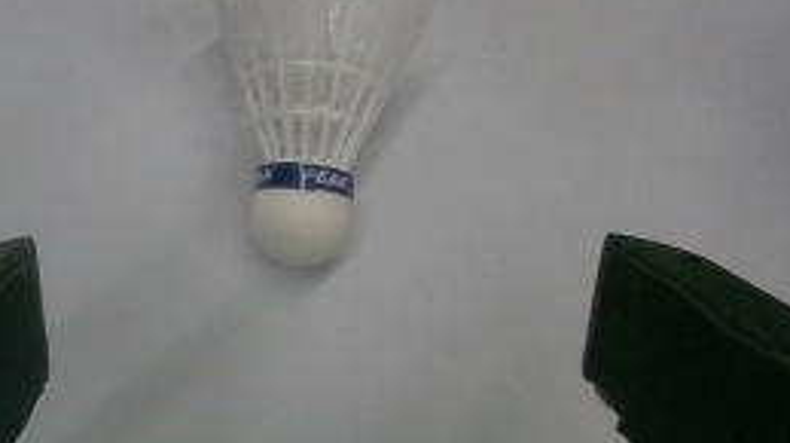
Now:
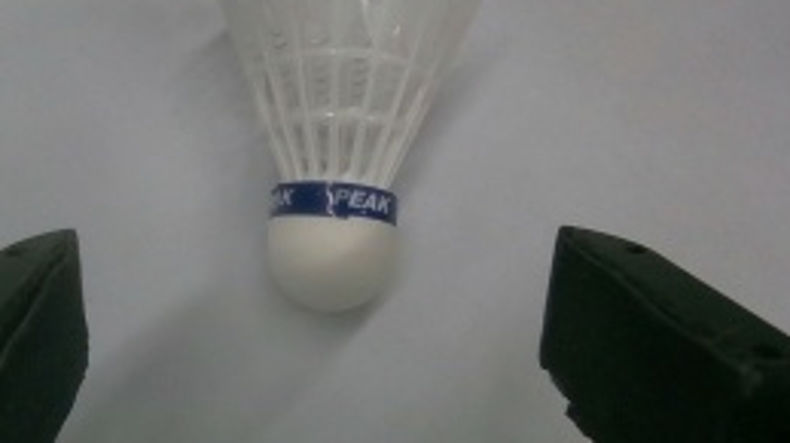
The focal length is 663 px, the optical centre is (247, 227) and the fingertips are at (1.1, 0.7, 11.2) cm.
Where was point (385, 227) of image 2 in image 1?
[344, 200]
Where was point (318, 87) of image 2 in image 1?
[295, 89]
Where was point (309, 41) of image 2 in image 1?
[289, 53]
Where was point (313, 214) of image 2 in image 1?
[288, 188]
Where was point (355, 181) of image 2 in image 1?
[321, 163]
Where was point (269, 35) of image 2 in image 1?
[257, 47]
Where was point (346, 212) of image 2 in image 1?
[313, 186]
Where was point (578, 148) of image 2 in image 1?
[507, 146]
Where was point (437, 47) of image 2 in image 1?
[388, 63]
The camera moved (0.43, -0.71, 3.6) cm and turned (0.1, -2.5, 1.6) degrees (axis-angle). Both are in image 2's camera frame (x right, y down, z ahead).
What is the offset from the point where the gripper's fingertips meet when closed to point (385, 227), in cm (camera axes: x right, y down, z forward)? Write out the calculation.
In image 1: (344, 200)
Lens distortion: small
Without the rotation = (344, 200) rotated by (-0.1, 2.5, -1.6) degrees = (373, 198)
Parallax in y = 198 − 227 = -29 px
Pixels from centre = 198 − 227 = -29 px
Depth = (focal length × move down − pixels from centre × move ahead) ÷ parallax = (663 × (-0.71) − (-29) × 3.6) ÷ (-29) = (-470.73 − (-104.4)) ÷ (-29) = -366.33 ÷ (-29) = 12.6 cm
Right of the camera = (x − centre x) × depth ÷ focal length = (385 − 247) × 12.6 ÷ 663 = 2.6 cm
Down from the camera = (y − centre y) × depth ÷ focal length = (227 − 227) × 12.6 ÷ 663 = 0.0 cm
Offset = (right, down, depth) − fingertips = (2.6, 0.0, 12.6) − (1.1, 0.7, 11.2) = (1.5, -0.7, 1.4) cm
Between the fingers? no
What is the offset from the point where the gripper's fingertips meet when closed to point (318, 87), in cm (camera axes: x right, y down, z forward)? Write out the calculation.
In image 1: (295, 89)
Lens distortion: small
Without the rotation = (295, 89) rotated by (-0.1, 2.5, -1.6) degrees = (320, 88)
Parallax in x = 320 − 318 = 2 px, too small to triangulate
Estimated depth ≈ 12.5 cm
Right of the camera = (x − centre x) × depth ÷ focal length = (318 − 247) × 12.5 ÷ 663 = 1.3 cm
Down from the camera = (y − centre y) × depth ÷ focal length = (87 − 227) × 12.5 ÷ 663 = -2.6 cm
Offset = (right, down, depth) − fingertips = (1.3, -2.6, 12.5) − (1.1, 0.7, 11.2) = (0.2, -3.3, 1.3) cm
Between the fingers? no
